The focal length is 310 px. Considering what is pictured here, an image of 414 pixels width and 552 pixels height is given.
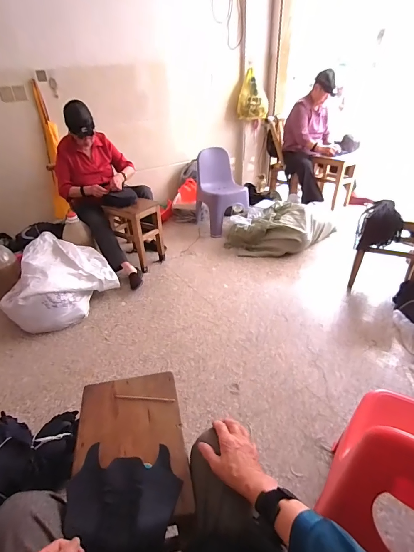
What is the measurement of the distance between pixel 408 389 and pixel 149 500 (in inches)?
42.85

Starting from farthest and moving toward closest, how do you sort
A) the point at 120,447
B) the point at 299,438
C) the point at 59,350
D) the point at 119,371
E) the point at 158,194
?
the point at 158,194, the point at 59,350, the point at 119,371, the point at 299,438, the point at 120,447

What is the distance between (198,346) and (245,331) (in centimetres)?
24.4

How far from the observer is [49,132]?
2097 mm

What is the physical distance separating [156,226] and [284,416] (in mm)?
1367

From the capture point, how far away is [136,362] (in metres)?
1.315

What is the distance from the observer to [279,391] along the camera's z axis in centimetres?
117.8

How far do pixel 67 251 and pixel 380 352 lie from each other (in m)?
1.617

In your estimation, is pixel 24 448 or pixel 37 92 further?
pixel 37 92

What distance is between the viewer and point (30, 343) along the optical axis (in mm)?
1478

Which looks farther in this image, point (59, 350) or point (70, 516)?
point (59, 350)

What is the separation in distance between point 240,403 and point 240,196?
1574 millimetres

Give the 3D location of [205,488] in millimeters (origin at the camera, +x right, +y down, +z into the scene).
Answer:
(-3, 377, 505)

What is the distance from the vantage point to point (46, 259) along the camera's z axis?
5.363 ft

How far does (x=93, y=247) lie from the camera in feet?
6.032

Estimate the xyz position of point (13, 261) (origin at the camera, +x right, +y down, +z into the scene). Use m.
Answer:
(-1.087, -0.079, 1.663)

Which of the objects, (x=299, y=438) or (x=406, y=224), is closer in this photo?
(x=299, y=438)

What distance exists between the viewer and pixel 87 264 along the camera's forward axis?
5.447 ft

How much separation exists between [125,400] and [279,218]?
1724 mm

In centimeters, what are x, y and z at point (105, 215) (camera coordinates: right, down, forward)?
(-63.5, -36.5, 190.7)

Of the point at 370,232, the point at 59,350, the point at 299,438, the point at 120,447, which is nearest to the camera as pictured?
the point at 120,447

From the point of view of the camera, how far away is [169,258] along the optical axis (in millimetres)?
2130

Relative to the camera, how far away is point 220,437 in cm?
52.2
